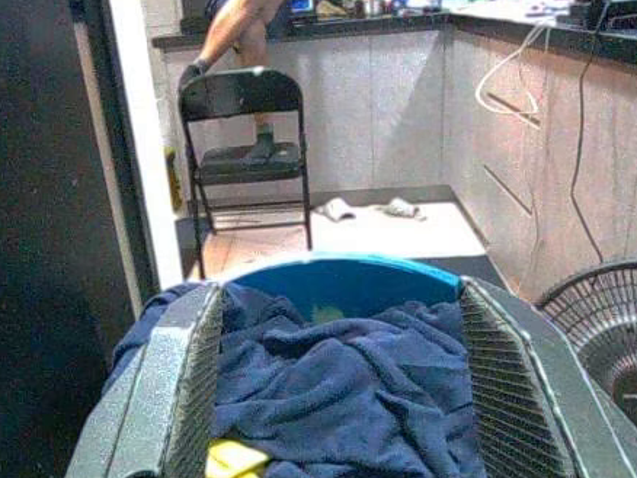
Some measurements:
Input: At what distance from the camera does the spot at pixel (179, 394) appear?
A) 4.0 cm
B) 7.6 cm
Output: B
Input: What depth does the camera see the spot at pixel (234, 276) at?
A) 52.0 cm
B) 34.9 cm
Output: A
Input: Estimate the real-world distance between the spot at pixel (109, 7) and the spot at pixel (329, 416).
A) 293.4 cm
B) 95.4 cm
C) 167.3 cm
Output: B
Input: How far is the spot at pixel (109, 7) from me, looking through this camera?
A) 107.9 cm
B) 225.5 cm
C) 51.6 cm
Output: A
